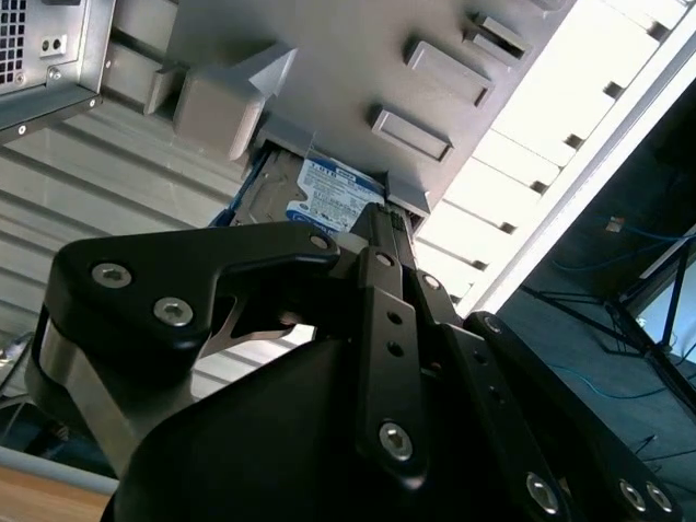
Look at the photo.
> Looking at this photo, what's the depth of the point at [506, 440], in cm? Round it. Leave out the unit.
7
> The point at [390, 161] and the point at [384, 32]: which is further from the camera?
point at [390, 161]
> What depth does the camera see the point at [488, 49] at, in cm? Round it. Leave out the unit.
26
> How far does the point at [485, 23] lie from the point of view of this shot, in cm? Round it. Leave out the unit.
25
